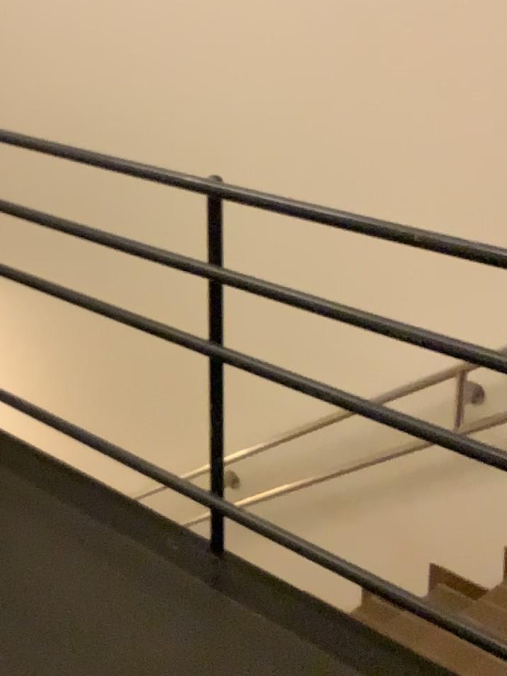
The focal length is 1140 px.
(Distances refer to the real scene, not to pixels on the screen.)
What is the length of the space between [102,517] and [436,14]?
1.66m

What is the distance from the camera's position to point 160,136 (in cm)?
410

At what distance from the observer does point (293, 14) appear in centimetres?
354

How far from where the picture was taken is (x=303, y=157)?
368 cm

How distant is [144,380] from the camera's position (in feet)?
15.7

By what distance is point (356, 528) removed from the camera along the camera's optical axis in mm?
4068

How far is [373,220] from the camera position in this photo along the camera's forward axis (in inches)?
82.4

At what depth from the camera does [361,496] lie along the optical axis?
158 inches

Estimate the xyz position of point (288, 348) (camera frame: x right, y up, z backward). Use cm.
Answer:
(12, -3, -388)

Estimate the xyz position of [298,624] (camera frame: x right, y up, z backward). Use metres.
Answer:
(0.09, -0.60, -2.39)

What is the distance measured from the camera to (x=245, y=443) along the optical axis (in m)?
4.26

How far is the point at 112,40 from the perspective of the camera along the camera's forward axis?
413 cm

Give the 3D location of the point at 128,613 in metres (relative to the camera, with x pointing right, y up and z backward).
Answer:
(-0.27, -0.59, -2.42)
